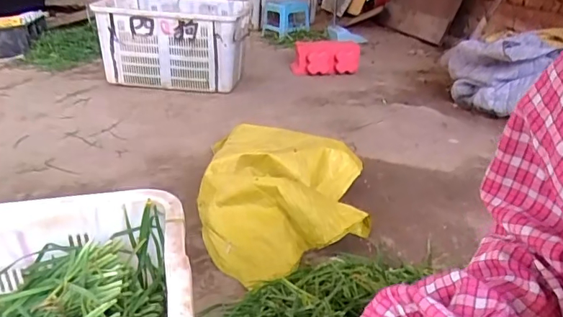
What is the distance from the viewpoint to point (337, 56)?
93.57 inches

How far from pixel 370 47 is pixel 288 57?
58.4 cm

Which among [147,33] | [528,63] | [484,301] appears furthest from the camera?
[147,33]

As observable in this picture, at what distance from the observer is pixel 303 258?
1155mm

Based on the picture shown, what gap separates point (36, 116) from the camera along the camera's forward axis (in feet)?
6.249

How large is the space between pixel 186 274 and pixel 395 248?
0.759m

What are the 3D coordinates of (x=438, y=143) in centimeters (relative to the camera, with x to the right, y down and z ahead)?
(58.0, -5.7, 177.2)

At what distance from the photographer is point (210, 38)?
1.947 metres

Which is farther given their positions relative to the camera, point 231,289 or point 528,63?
point 528,63

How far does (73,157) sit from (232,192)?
0.744 metres

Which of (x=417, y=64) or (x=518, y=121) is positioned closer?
(x=518, y=121)

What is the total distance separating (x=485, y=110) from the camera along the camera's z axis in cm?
199.1

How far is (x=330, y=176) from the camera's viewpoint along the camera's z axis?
1361mm

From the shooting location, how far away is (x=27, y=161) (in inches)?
62.23

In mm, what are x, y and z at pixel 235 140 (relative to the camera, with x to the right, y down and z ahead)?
(-137, -54, 1419)

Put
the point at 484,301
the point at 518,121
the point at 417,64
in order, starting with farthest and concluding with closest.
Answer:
the point at 417,64
the point at 518,121
the point at 484,301

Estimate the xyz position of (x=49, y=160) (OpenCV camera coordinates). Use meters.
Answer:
(-0.770, 0.006, 1.593)

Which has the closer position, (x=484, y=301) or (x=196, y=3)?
(x=484, y=301)

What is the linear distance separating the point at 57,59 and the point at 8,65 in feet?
0.832

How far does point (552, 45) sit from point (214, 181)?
141.6 centimetres

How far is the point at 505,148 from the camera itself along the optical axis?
34.1cm

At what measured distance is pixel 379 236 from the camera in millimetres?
1239

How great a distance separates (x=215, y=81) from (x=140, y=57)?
1.084ft
